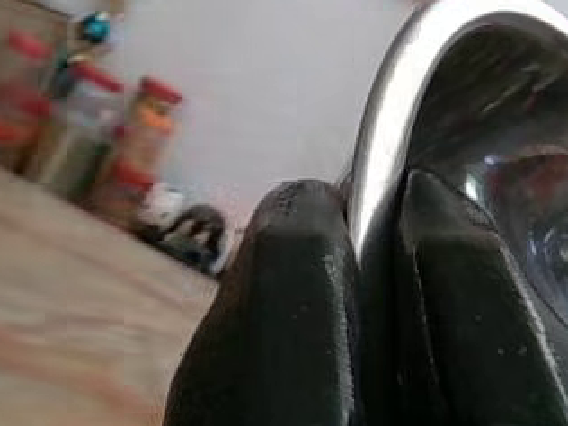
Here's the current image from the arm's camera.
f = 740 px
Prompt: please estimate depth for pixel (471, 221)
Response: ~7.9cm

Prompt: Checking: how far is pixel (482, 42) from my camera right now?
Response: ~13.5cm

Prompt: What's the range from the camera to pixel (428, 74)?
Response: ~10.5cm

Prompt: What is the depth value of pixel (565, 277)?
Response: ~18.5cm

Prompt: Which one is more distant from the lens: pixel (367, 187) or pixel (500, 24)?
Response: Pixel (500, 24)

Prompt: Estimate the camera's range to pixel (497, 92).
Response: ~15.5cm

